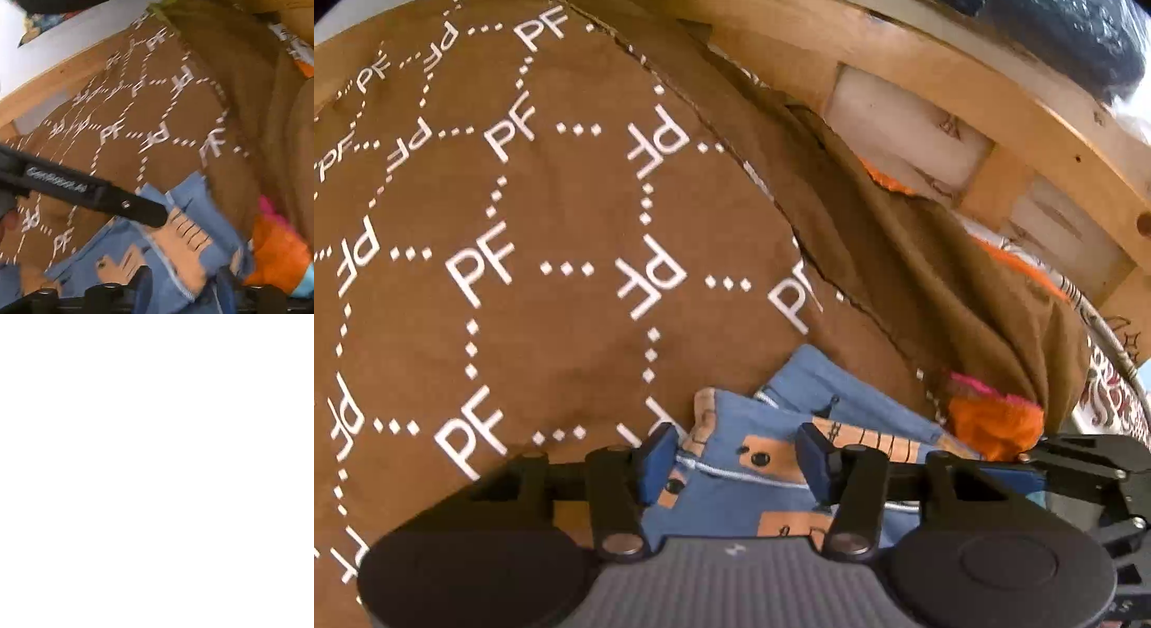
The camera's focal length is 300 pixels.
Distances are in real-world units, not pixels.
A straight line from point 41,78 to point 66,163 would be 29.4 centimetres long.
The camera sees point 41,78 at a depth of 57.1 centimetres.
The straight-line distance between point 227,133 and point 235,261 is 12.1 centimetres.
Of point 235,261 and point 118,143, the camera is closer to point 235,261.
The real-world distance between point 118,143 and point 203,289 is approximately 20.5 centimetres.
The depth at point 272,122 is 18.3 centimetres.
